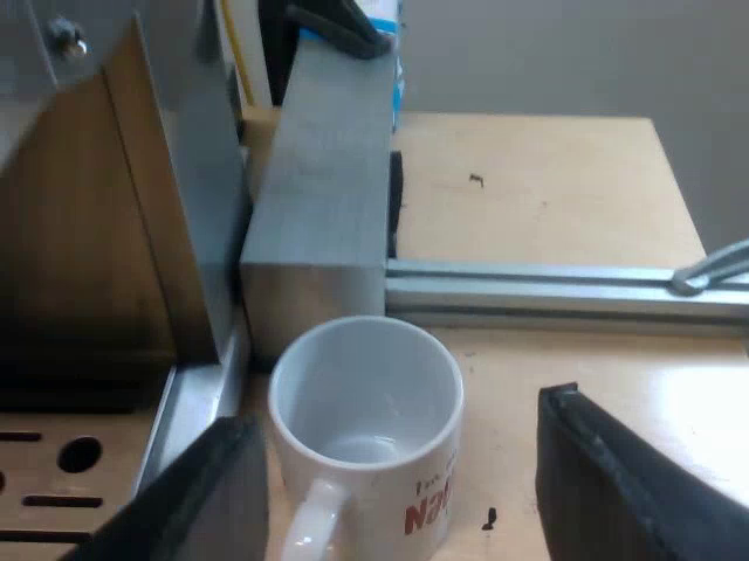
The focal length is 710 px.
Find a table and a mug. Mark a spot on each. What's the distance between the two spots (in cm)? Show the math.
Table: pixel (551, 199), depth ≈ 55.0 cm
Mug: pixel (370, 397), depth ≈ 35.0 cm
Gap in the image plane ≈ 18.3 cm
Depth gap = 55.0 - 35.0 = 20.0 cm
Distance = sqrt(gap in the image plane^2 + depth gap^2) = sqrt(18.3^2 + 20.0^2) = 27.1 cm
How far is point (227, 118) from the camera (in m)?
0.379
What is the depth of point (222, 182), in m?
0.370
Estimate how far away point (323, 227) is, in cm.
39.3
